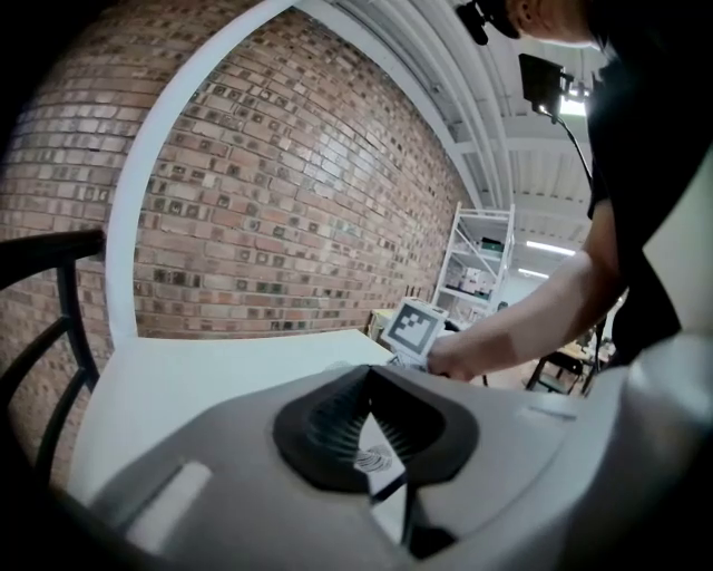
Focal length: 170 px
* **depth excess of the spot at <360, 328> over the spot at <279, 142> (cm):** 59.8
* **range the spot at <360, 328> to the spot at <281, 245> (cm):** 75.5
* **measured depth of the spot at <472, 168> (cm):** 191.0
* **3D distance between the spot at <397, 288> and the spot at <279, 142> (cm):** 120.2
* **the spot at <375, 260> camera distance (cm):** 109.4
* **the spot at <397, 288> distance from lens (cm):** 132.9
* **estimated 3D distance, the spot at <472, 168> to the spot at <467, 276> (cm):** 161.0
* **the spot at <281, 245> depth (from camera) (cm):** 69.6
